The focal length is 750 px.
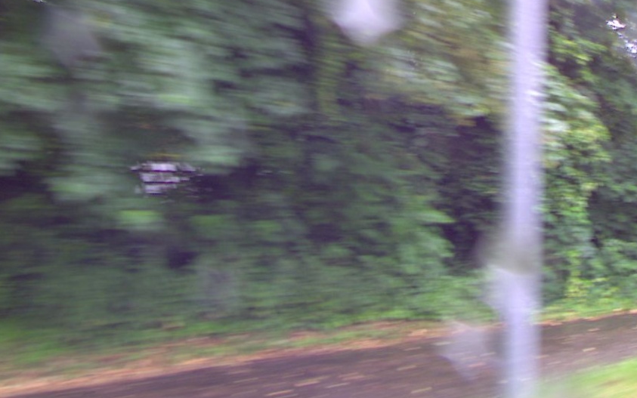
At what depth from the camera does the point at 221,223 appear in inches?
346

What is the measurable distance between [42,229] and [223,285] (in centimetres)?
211

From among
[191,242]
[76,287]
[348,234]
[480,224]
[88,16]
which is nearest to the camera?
[88,16]

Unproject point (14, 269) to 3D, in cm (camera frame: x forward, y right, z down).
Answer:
(851, -339, 75)

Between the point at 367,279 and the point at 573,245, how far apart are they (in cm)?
511

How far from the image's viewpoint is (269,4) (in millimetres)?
7844

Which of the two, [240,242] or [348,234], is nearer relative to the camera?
[240,242]

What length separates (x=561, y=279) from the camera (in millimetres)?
12734

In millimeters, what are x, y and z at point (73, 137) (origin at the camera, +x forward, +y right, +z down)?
(6113, -1978, -483)

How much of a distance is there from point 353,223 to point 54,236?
4.07 metres

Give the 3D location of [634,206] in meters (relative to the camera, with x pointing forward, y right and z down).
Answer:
(14.22, 6.04, 0.14)

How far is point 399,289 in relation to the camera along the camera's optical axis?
1079 centimetres

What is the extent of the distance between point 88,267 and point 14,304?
35.3 inches

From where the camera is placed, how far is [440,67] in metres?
7.13

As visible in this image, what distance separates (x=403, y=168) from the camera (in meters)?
12.0

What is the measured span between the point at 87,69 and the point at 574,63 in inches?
392

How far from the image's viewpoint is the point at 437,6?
22.0 feet

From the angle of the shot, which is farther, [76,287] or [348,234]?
[348,234]

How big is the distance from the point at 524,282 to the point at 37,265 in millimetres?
6853

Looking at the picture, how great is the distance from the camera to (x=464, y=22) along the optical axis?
975 cm

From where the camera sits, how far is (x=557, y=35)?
1316 centimetres

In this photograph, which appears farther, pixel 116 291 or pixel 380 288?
pixel 380 288

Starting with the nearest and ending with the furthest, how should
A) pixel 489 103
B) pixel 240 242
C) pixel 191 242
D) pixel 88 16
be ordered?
pixel 88 16 < pixel 489 103 < pixel 191 242 < pixel 240 242
